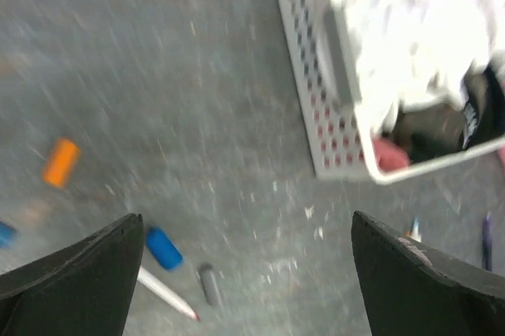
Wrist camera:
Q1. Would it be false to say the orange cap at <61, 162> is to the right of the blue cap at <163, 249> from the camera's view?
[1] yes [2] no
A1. 1

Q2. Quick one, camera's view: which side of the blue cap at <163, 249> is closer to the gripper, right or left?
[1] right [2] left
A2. 1

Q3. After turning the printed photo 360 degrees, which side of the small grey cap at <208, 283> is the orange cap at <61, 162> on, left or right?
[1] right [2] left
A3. 2

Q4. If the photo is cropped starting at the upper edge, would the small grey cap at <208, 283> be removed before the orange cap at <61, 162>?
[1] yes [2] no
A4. 2

